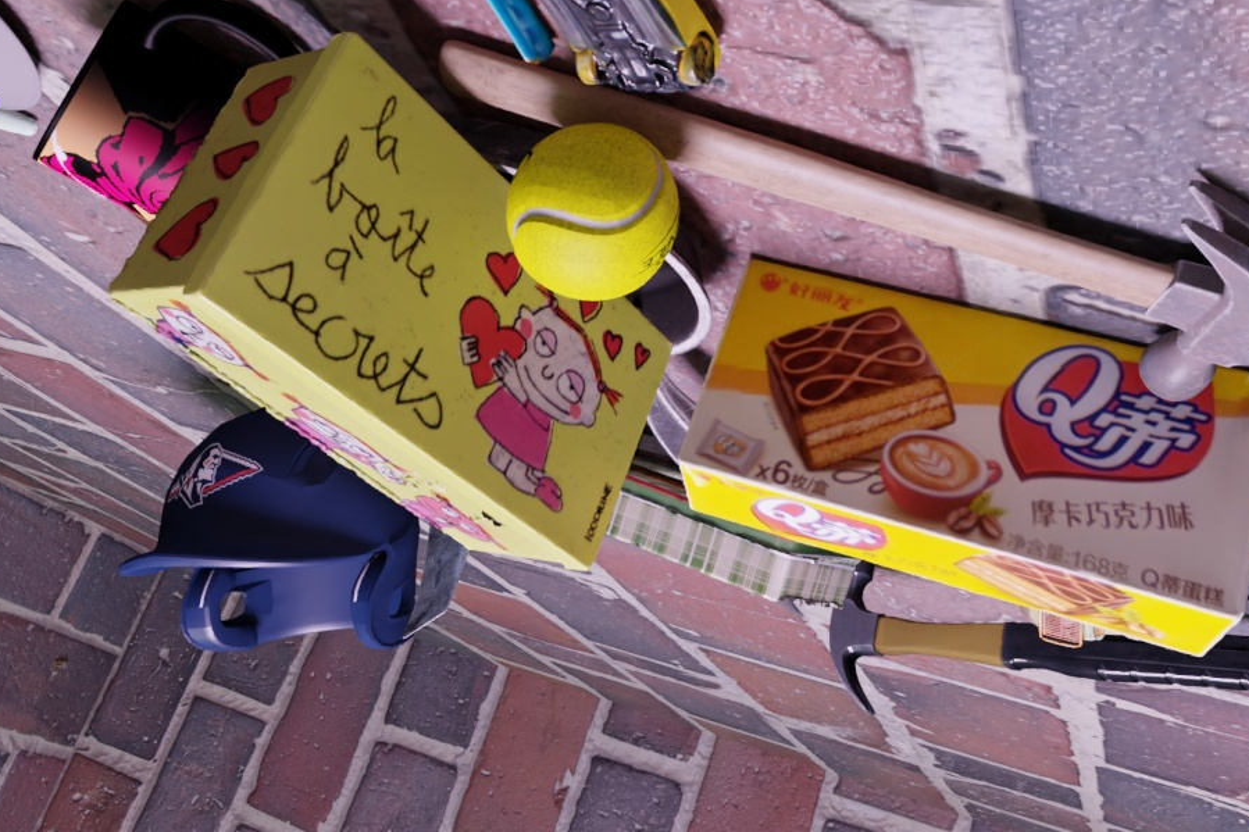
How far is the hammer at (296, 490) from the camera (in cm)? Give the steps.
Opposite edges: (182, 460), (426, 625)
Physical size across the view: about 17.1 cm
Apparent size = sqrt((426 - 182)^2 + (625 - 460)^2) = 295 px
Focal length: about 1270 px
Distance = focal length * physical size / apparent size = 1270 * 17.1 / 295 = 73.6 cm
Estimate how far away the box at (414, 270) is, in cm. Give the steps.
Opposite edges: (197, 148), (632, 455)
Physical size across the view: about 22.0 cm
Apparent size = sqrt((632 - 197)^2 + (455 - 148)^2) = 532 px
Distance = focal length * physical size / apparent size = 1270 * 22.0 / 532 = 52.5 cm
